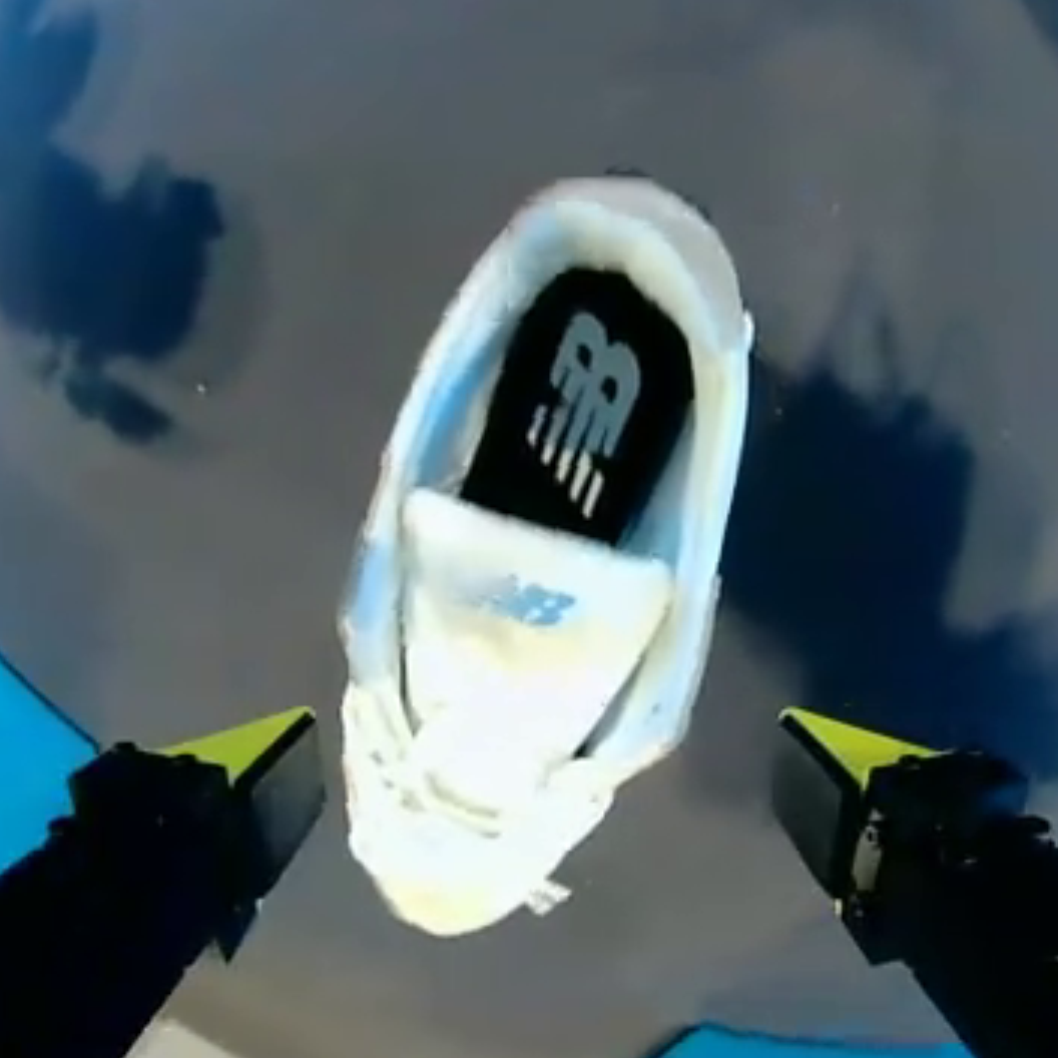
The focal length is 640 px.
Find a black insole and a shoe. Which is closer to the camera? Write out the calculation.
Black insole: at (593, 389), depth ≈ 19.7 cm
Shoe: at (533, 584), depth ≈ 14.6 cm
Comparison: 14.6 < 19.7
Closer: shoe
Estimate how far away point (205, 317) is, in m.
0.26
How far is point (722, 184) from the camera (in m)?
0.22
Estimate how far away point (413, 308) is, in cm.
24.4
